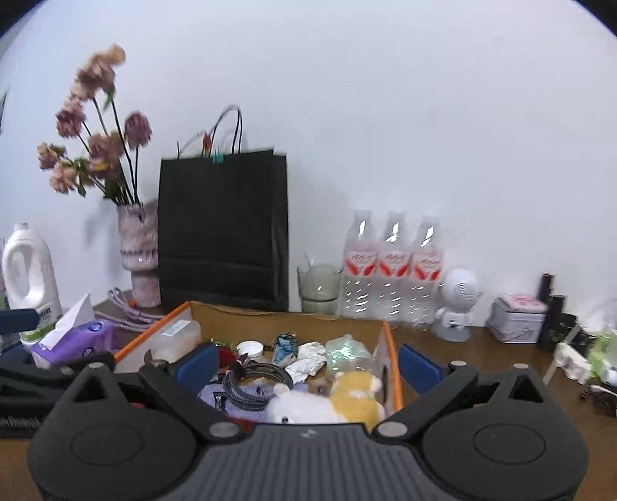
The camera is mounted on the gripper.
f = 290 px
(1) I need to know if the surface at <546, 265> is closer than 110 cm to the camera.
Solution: yes
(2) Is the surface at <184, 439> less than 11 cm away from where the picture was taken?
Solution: yes
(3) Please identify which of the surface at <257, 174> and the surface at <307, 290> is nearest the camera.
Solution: surface at <257, 174>
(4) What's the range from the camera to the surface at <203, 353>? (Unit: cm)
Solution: 11.2
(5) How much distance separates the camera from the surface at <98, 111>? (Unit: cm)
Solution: 56.7
